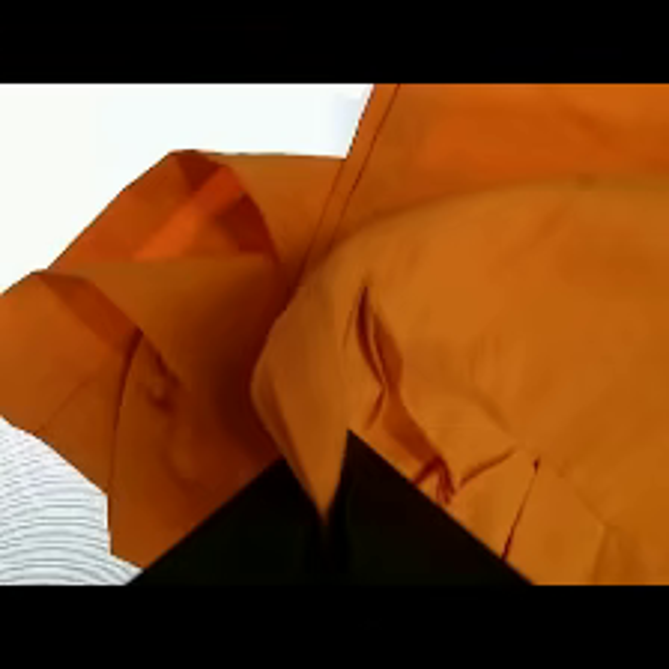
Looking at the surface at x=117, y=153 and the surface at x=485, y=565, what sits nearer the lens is the surface at x=485, y=565.
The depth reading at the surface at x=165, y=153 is 21cm.
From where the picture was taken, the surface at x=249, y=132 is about 22cm away.
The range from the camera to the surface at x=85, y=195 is 21cm.
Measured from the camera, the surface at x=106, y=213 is 21cm away.
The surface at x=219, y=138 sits 21cm from the camera.
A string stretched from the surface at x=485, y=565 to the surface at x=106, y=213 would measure 15cm.
